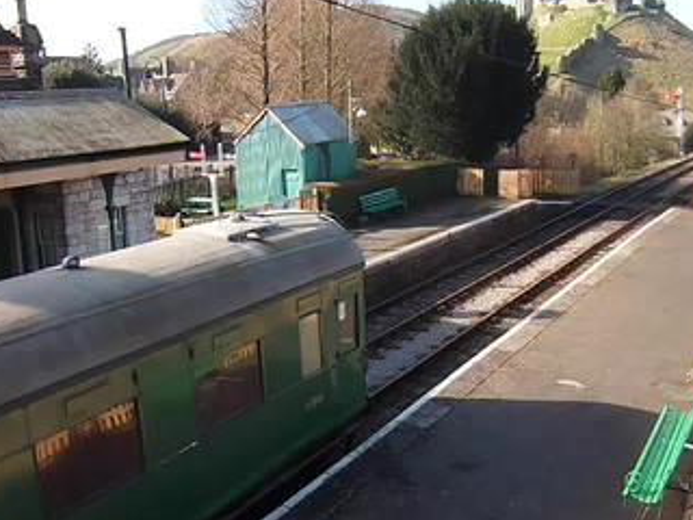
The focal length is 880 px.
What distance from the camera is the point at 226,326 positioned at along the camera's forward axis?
808 cm

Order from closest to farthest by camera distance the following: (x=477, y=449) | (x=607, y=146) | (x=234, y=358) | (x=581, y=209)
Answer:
(x=234, y=358) < (x=477, y=449) < (x=581, y=209) < (x=607, y=146)

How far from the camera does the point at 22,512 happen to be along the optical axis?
240 inches

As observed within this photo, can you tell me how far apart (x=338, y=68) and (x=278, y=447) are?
109ft

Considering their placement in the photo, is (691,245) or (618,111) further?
(618,111)

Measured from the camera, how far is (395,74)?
117ft

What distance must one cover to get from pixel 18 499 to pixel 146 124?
12184 mm

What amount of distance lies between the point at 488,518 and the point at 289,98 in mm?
35126

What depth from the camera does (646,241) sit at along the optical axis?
2280cm

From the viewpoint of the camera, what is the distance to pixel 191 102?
176ft

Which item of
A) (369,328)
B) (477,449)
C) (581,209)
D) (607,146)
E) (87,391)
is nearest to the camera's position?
(87,391)

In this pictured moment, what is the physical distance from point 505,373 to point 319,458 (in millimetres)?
3524

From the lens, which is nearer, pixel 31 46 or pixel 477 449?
pixel 477 449

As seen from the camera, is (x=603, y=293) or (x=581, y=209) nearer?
(x=603, y=293)

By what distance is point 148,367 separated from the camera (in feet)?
23.6

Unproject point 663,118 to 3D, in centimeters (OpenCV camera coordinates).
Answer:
(2169, -969, 5906)

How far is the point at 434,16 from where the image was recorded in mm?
34606

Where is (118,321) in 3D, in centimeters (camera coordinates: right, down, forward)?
(-179, 49, 703)

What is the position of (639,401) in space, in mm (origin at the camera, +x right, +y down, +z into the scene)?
(3815, 1842, 11133)

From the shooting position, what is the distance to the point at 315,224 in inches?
398

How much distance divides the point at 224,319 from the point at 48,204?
30.8 feet

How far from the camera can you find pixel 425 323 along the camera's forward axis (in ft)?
52.8

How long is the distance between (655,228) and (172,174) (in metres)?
16.8
